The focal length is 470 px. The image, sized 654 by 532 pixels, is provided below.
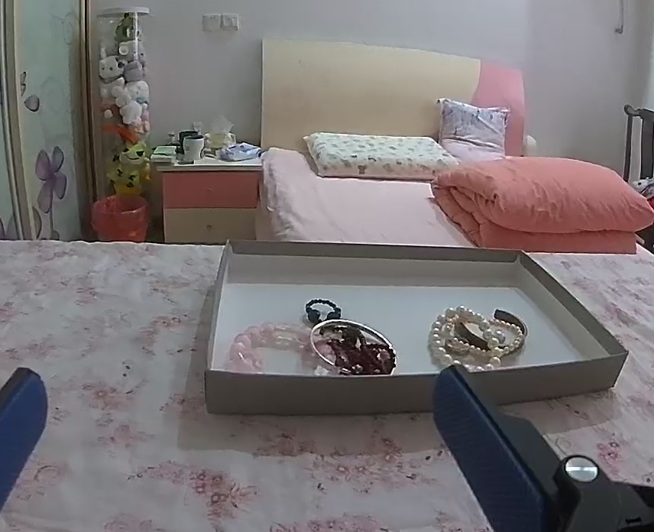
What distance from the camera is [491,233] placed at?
4.499 ft

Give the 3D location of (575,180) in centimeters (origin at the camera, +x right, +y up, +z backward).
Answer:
(84.0, 26.5, -139.0)

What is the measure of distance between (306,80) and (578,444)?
2188 millimetres

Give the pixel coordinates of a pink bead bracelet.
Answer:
(262, 338)

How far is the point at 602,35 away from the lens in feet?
7.973

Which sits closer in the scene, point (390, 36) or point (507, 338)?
point (507, 338)

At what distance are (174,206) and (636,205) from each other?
189.7cm

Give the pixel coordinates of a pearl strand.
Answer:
(441,340)

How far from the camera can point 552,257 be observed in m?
0.585

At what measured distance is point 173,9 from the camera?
1.966 m

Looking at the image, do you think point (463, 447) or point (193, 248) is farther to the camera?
point (193, 248)

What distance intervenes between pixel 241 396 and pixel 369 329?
0.135 m

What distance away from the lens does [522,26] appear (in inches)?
91.43

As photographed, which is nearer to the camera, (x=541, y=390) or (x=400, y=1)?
(x=541, y=390)

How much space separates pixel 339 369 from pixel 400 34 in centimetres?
232.4

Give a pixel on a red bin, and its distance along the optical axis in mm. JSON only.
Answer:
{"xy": [119, 216], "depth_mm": 1883}

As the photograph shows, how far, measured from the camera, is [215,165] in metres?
1.992

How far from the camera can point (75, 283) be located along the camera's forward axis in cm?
40.9

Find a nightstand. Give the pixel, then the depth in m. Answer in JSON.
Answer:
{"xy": [209, 199], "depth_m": 2.049}

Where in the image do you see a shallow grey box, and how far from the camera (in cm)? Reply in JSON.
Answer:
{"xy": [320, 400], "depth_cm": 28.7}

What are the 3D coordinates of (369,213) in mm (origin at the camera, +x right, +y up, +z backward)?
(146, 176, -1592)

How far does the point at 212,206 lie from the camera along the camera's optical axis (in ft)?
6.768

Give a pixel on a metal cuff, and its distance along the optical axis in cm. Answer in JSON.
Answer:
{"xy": [511, 321], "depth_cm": 41.3}
